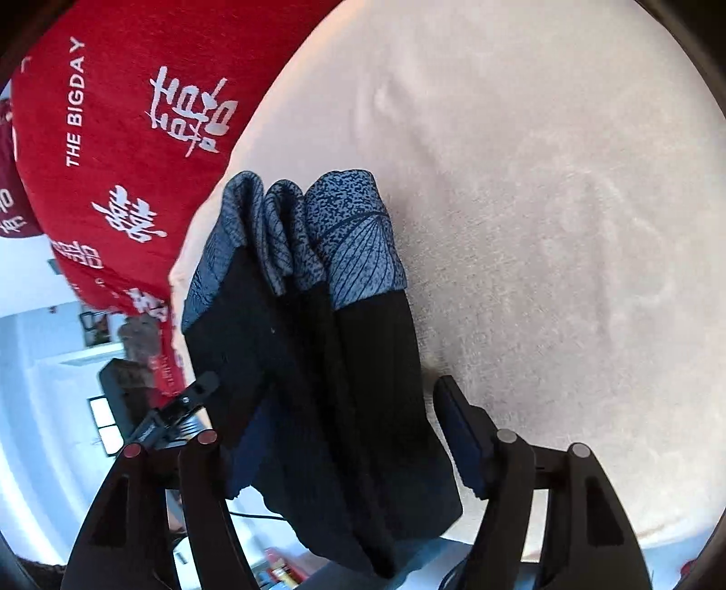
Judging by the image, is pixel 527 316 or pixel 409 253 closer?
pixel 527 316

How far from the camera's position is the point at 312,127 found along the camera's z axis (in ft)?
0.645

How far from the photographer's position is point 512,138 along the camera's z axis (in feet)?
0.289

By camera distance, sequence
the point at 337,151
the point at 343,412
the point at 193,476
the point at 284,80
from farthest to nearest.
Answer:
the point at 284,80, the point at 337,151, the point at 343,412, the point at 193,476

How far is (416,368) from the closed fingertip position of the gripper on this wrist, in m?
0.040

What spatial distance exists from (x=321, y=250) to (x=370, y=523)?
0.106m

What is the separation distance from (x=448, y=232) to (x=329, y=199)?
5.4 cm

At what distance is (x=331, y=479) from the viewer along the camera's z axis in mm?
89

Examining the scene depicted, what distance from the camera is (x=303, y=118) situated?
0.206 metres

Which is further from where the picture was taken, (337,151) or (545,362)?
(337,151)

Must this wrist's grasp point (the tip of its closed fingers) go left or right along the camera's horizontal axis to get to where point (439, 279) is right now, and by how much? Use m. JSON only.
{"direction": "right", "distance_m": 0.036}

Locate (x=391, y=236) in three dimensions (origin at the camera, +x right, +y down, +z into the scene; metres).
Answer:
(0.013, -0.028, 0.107)

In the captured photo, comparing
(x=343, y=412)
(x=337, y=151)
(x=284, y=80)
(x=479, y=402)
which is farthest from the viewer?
(x=284, y=80)

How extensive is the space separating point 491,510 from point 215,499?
65 mm

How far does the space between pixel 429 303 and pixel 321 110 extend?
0.181m

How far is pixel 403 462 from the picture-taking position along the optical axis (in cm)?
9.2

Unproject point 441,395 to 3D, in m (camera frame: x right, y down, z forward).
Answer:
(0.033, 0.035, 0.103)

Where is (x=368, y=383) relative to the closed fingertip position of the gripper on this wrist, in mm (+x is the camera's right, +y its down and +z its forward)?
(3, -10, -36)

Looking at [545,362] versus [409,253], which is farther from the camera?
[409,253]

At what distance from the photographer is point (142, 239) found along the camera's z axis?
52.9 cm

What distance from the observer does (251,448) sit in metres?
0.076

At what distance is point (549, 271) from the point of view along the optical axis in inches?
3.41

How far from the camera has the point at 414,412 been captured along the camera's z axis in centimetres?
9.6

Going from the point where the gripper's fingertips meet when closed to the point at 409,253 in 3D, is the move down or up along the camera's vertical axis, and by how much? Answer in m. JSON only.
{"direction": "up", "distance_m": 0.062}

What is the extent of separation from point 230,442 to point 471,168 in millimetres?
137

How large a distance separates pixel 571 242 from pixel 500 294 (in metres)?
0.037

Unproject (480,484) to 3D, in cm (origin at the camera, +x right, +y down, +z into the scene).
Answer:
(3.5, 5.0, 6.2)
